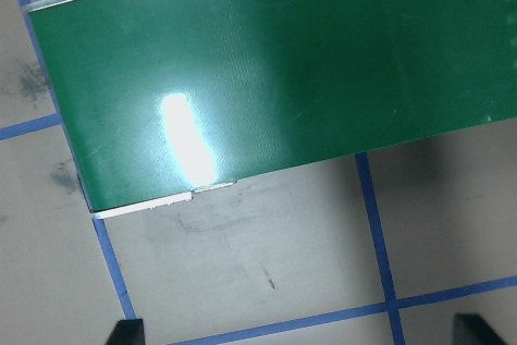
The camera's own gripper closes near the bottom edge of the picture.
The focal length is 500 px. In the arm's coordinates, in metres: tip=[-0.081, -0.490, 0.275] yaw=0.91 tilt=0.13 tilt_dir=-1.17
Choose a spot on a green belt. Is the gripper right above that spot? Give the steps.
Green belt: at (442, 17)
Spot straight below the gripper: (291, 164)
Gap right in the picture ~ 0.102 m
Gap up in the picture ~ 0.102 m
Picture right, in the arm's axes = (cos(yaw), sin(yaw)) = (cos(0.91), sin(0.91)) = (0.614, 0.790)
Picture up, in the arm's axes = (-sin(yaw), cos(yaw)) = (-0.790, 0.614)
Move = gap right * picture right + gap up * picture up = 0.102 * (0.614, 0.790) + 0.102 * (-0.790, 0.614) = (-0.018, 0.143) m
Goal = tip + move = (-0.081, -0.490) + (-0.018, 0.143) = (-0.099, -0.347) m
Length of the move = sqrt((-0.018)**2 + 0.143**2) = 0.144 m
Lined up (within 0.02 m)? 0.144 >= 0.02, so no
